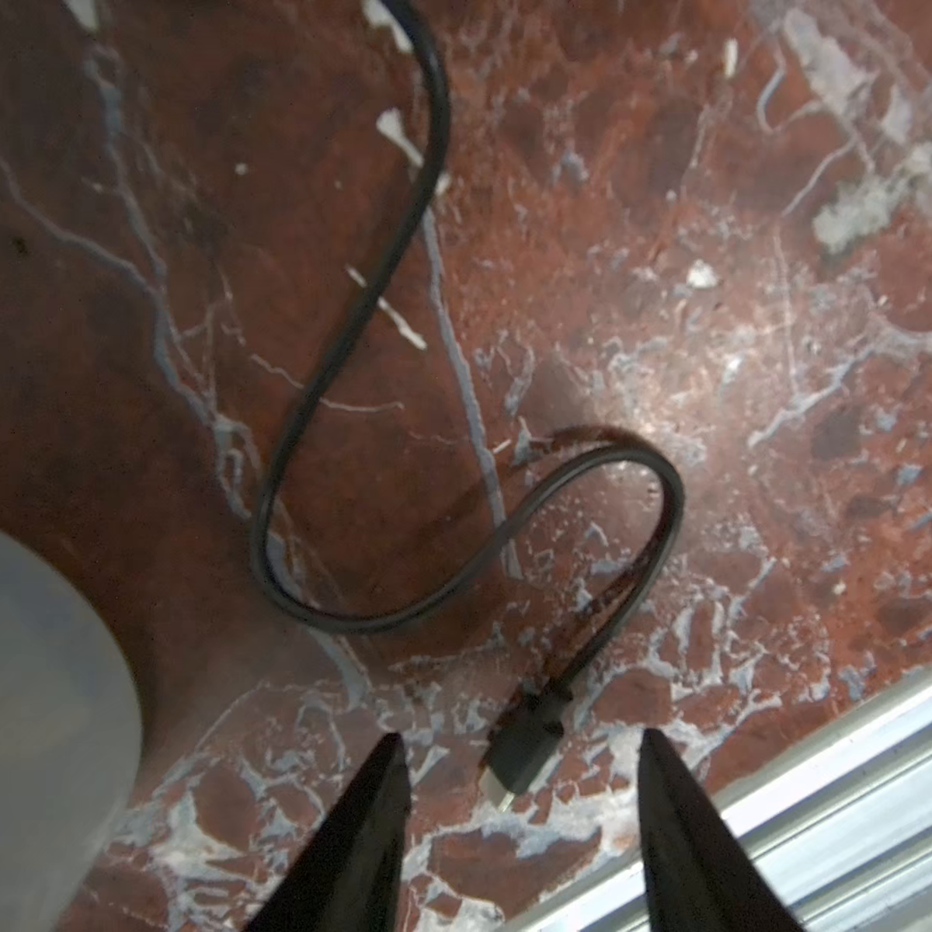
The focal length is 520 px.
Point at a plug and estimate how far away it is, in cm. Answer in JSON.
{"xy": [530, 732], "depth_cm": 10.4}
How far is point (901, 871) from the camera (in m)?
0.133
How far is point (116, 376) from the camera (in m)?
0.083
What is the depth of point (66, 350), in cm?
8.1
